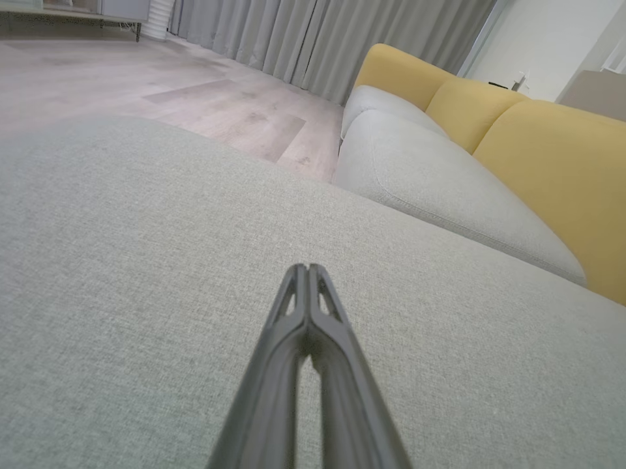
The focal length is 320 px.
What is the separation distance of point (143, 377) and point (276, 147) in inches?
60.43

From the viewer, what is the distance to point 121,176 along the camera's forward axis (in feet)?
0.89

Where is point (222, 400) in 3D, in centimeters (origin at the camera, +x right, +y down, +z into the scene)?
(-4.5, 8.2, 15.1)

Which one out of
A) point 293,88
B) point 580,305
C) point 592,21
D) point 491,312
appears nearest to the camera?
point 491,312

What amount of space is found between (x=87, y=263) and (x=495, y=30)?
3470mm

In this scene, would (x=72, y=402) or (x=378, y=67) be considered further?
(x=378, y=67)

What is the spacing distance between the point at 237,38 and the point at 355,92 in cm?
154.5

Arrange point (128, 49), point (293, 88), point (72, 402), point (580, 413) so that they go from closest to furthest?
point (72, 402) < point (580, 413) < point (128, 49) < point (293, 88)

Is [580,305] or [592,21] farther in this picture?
[592,21]

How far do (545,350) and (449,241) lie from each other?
170 mm

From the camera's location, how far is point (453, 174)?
82.6cm

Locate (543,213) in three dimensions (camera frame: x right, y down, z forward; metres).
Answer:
(0.691, -0.062, 0.960)

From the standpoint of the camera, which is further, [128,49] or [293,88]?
[293,88]

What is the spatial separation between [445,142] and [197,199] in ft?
4.10

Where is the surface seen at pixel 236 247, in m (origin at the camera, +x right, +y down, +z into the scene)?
(-0.058, 0.010, 0.241)

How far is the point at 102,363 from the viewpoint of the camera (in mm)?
144

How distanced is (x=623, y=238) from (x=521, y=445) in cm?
77.2

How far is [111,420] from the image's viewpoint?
0.421 ft

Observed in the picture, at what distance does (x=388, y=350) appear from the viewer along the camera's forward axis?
0.21m

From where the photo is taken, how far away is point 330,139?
2.12 meters

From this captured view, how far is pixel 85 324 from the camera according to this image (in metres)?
0.16

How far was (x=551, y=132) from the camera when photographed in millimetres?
1088

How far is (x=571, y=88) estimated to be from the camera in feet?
5.07
